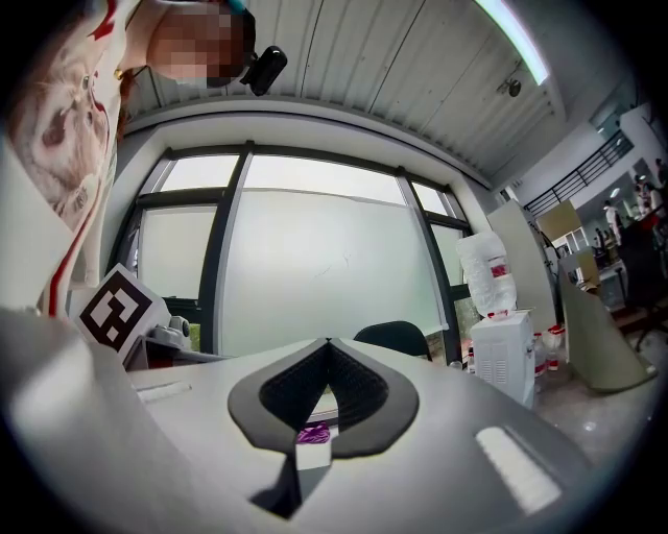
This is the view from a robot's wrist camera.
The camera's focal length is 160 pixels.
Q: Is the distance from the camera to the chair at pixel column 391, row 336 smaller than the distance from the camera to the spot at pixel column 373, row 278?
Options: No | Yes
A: Yes
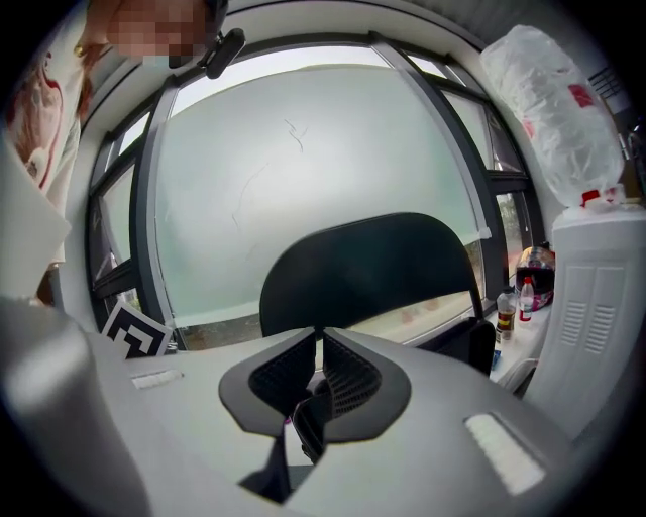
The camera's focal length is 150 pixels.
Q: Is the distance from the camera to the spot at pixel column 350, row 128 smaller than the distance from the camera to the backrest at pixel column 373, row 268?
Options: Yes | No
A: No
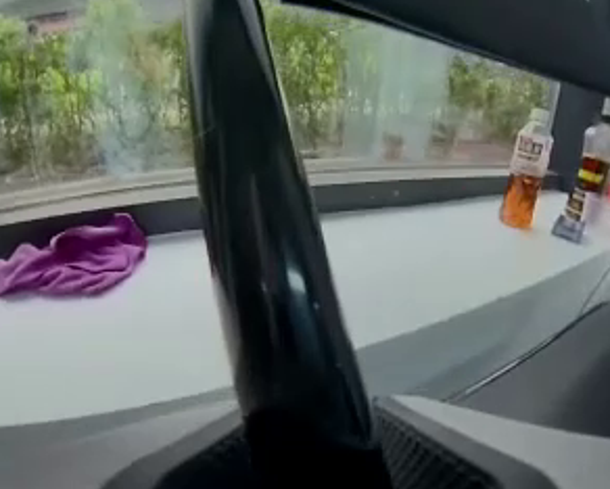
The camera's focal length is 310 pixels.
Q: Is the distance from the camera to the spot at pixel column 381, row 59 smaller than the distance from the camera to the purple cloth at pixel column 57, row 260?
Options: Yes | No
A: No
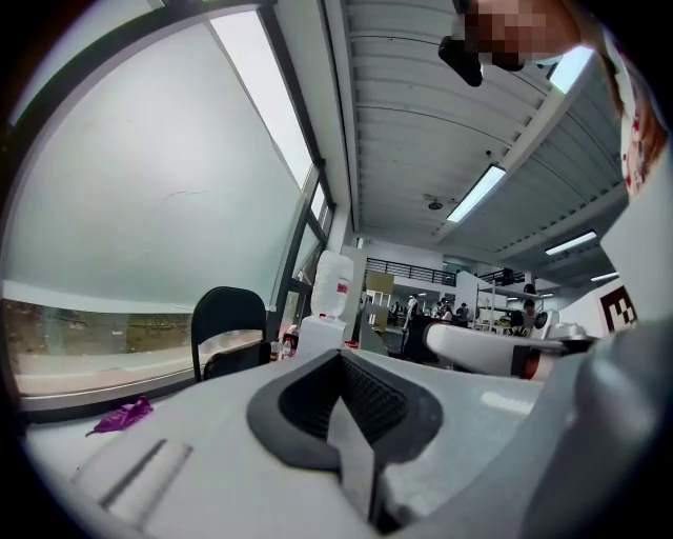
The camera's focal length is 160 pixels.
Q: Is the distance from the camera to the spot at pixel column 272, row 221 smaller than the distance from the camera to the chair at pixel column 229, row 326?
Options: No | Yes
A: No
